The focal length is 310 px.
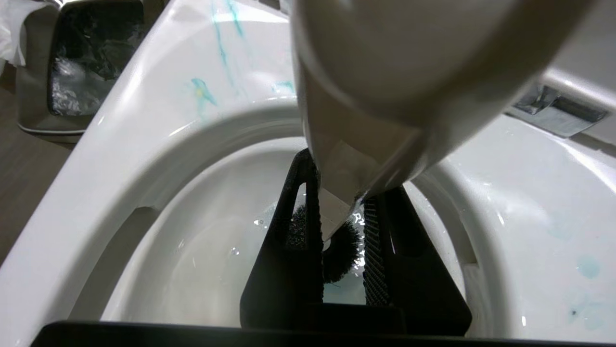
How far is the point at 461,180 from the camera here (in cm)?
21.9

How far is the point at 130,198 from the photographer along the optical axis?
0.232 m

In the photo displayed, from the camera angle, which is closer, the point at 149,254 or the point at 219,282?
the point at 149,254

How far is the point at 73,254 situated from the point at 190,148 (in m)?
0.107

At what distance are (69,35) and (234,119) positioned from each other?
1.216 ft

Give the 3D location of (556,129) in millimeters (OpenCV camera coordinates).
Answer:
(175, -31, 216)

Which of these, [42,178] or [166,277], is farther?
[42,178]

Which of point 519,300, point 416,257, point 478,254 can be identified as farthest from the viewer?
point 478,254

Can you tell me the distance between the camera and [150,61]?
0.241 m

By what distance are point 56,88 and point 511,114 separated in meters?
0.510

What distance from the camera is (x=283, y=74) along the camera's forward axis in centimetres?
23.6

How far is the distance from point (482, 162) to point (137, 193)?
0.843ft

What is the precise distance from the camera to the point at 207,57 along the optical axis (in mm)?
241

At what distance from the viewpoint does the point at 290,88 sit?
0.234 m

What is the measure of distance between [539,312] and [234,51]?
28.1 centimetres

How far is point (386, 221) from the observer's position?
87 millimetres

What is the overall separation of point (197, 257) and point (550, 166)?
32.3 centimetres

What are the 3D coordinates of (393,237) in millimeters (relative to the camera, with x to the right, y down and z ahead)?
(23, 17, 83)

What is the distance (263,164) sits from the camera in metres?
0.310

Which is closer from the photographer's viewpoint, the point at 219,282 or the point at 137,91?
the point at 137,91

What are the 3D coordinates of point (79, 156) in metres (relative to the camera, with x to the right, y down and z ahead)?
(-0.168, -0.013, 0.224)

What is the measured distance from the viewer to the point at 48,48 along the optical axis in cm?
39.2

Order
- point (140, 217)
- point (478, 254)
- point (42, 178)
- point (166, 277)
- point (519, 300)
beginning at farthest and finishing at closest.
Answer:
point (42, 178) → point (166, 277) → point (140, 217) → point (478, 254) → point (519, 300)
